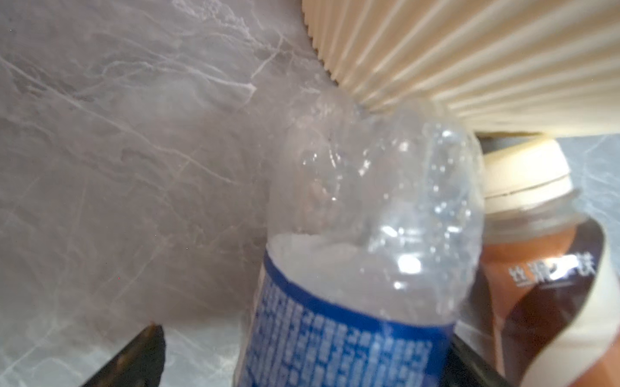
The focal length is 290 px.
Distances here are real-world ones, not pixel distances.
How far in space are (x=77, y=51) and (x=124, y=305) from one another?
0.096 metres

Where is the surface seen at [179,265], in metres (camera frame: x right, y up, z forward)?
(-0.053, -0.027, 0.117)

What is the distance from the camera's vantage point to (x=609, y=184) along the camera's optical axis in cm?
13.2

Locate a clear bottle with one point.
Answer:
[341,362]

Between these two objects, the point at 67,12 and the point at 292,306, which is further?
the point at 67,12

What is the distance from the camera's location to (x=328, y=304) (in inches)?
2.59

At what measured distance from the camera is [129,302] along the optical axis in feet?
0.380

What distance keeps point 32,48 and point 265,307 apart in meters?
0.129

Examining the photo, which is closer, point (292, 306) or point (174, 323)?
point (292, 306)

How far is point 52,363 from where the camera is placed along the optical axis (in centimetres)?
11.5

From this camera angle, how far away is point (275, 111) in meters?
0.116

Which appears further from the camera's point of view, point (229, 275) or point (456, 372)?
point (229, 275)

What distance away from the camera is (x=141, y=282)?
11.6cm

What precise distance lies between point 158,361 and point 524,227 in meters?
0.123

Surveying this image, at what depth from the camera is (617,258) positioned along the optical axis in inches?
5.30

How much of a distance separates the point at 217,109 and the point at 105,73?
0.149 feet

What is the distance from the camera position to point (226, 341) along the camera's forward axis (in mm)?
121

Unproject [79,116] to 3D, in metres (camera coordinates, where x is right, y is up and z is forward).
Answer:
(-0.091, 0.029, 0.109)
